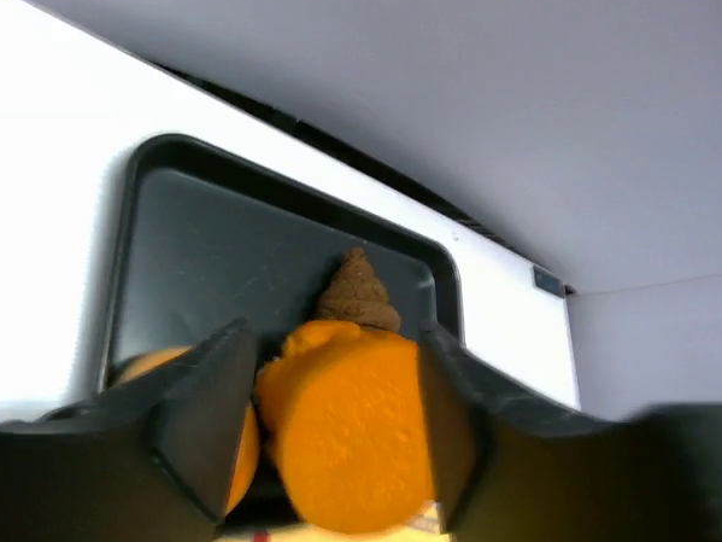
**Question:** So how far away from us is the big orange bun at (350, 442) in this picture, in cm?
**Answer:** Roughly 25.8 cm from the viewpoint.

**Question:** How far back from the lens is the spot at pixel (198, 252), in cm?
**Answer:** The depth is 32.1 cm.

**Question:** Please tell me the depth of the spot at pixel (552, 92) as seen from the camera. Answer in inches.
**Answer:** About 15.2 in.

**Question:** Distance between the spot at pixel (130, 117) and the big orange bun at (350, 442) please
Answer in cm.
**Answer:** Close to 25.0 cm.

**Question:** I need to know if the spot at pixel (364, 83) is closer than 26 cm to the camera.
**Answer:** nope

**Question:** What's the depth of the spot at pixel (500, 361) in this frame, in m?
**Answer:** It's 0.590 m away.

